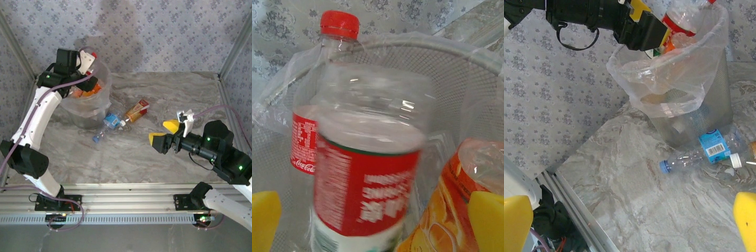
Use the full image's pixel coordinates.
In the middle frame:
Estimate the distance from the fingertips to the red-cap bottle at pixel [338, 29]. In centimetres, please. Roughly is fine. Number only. 13
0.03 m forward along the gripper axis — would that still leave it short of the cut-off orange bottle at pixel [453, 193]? nope
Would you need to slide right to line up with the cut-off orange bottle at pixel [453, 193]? yep
